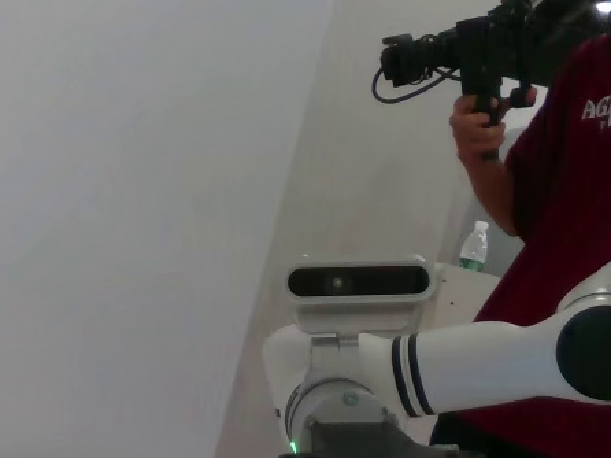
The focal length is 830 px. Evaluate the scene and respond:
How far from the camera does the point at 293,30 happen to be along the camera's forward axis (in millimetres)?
928

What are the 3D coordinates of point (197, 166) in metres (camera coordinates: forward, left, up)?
(0.914, 0.118, 0.069)

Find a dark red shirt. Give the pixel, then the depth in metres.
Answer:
[602,174], 1.134 metres

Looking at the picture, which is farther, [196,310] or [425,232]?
[425,232]

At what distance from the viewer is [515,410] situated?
45.45 inches

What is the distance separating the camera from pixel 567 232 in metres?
1.15

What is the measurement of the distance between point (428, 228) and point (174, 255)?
1.29 m

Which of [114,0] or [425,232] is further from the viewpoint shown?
[425,232]

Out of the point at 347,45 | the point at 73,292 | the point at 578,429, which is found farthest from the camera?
the point at 347,45

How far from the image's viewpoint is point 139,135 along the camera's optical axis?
2.970ft

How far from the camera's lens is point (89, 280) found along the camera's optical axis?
2.946ft

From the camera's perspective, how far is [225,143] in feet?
3.01

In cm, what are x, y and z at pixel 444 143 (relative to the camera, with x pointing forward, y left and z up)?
(209.7, -34.4, 21.3)

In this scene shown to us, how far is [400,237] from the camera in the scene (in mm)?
2116

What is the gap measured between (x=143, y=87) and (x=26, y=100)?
0.410ft

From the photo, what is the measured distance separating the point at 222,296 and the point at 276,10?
1.059 feet

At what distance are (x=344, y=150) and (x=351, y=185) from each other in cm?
9.1

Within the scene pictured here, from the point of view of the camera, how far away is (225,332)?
920mm
